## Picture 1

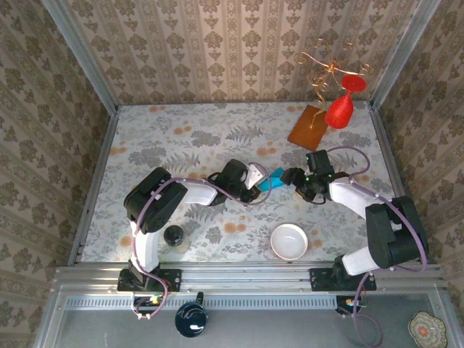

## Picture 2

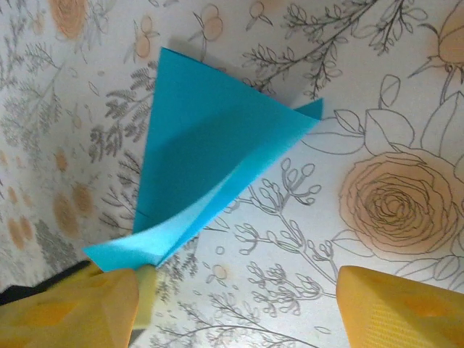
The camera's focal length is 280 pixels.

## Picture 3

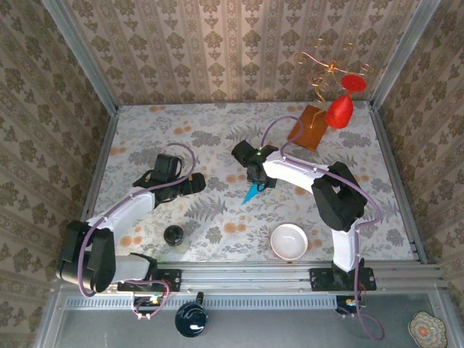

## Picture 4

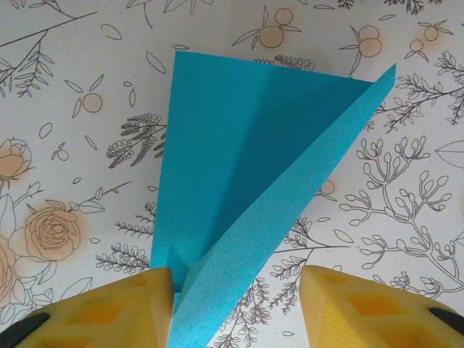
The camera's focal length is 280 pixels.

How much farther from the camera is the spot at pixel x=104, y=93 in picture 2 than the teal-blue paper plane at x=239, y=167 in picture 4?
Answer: 0.054 meters
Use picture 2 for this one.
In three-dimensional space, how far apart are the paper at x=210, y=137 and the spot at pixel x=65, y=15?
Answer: 0.139 meters
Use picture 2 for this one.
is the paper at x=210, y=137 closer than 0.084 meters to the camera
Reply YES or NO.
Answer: NO
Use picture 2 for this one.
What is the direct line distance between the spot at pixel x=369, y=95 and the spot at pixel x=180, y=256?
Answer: 0.135 meters
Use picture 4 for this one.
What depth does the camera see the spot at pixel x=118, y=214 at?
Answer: 0.135 meters
